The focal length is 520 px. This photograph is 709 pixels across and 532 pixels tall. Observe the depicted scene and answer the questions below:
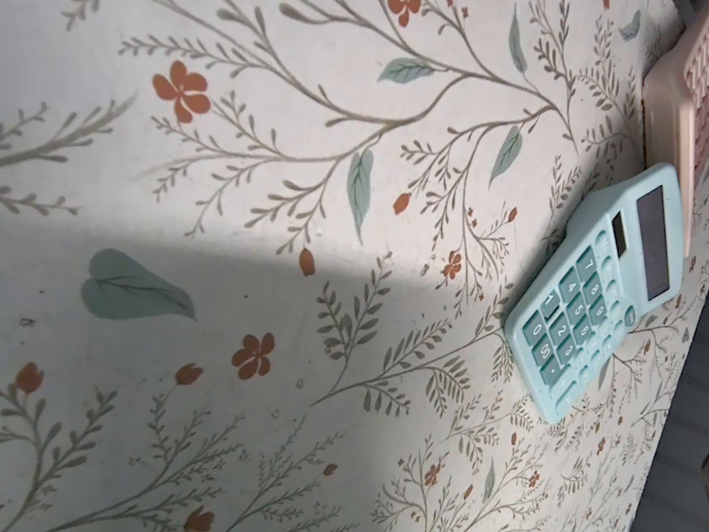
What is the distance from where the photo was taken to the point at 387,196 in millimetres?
215

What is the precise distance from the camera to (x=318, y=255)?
0.199 metres

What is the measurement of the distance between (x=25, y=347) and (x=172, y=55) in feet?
0.266

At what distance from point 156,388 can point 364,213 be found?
0.308 feet

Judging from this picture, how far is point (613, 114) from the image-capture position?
0.322m

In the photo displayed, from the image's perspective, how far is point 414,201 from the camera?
0.225 meters

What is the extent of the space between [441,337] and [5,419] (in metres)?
0.174

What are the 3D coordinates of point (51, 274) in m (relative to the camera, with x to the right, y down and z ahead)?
(-0.076, 0.004, 0.148)

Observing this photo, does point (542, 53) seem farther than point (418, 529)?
No

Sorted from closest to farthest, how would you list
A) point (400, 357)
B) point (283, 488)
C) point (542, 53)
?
point (283, 488)
point (400, 357)
point (542, 53)

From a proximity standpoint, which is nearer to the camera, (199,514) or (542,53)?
(199,514)

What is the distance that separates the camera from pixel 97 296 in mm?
155

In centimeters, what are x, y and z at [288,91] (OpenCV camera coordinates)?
(-1.9, -5.1, 17.9)

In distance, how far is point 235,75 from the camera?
0.168 meters

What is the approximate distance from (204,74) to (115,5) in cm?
2.4

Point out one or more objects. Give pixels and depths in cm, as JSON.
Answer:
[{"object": "light blue calculator", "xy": [599, 293], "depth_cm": 31.6}]

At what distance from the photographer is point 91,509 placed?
0.539 feet

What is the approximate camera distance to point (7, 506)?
15.0 centimetres
